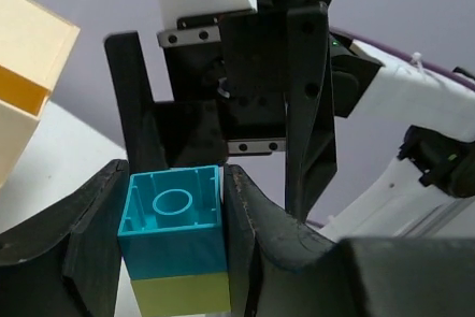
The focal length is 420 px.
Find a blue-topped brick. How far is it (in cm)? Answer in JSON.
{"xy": [171, 227], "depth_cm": 12.7}
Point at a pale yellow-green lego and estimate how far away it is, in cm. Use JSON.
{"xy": [192, 294], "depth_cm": 13.4}
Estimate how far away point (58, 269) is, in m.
0.074
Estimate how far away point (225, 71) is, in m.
0.274
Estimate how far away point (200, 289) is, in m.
0.133
